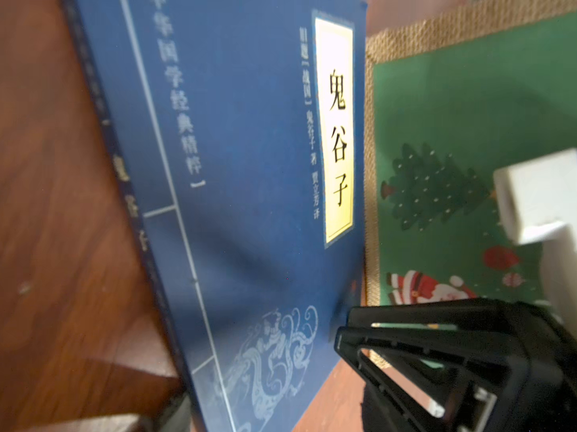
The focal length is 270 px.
gripper-frame in-plane TCP move to the navy book: Left 0.017 m and up 0.091 m
the navy book offset from the fingertips along pointing direction: 0.035 m
